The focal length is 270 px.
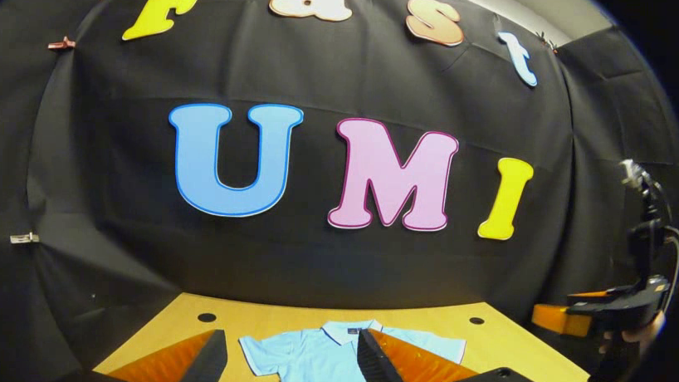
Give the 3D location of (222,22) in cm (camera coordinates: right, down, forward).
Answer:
(-29.1, -54.4, 55.1)

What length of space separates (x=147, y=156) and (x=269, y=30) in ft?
1.636

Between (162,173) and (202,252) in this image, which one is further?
(202,252)

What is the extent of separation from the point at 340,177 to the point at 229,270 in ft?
1.400

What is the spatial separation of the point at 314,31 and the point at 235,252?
71.5 cm

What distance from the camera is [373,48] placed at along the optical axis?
64.0 cm

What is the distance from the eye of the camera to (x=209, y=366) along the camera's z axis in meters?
0.094

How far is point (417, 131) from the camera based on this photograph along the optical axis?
0.688 meters

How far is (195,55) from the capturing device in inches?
21.54

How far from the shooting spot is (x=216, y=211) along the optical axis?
608mm

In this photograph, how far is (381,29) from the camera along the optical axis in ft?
2.094

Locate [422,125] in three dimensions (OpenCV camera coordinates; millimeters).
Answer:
(227, -202, 688)

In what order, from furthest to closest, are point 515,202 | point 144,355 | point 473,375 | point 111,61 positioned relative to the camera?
1. point 515,202
2. point 111,61
3. point 144,355
4. point 473,375

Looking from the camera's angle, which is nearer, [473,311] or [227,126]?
[227,126]

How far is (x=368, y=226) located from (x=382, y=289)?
0.824 feet

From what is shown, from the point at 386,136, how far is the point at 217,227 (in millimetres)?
506

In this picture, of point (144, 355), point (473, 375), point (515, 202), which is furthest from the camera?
point (515, 202)

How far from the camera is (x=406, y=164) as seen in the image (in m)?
0.687

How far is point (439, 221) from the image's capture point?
28.88 inches

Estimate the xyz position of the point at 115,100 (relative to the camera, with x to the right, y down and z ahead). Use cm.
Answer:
(-59.3, -30.8, 50.6)

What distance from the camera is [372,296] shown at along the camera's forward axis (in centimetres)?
77.2

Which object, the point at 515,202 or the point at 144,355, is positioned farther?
the point at 515,202

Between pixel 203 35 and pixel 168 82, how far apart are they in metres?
0.183
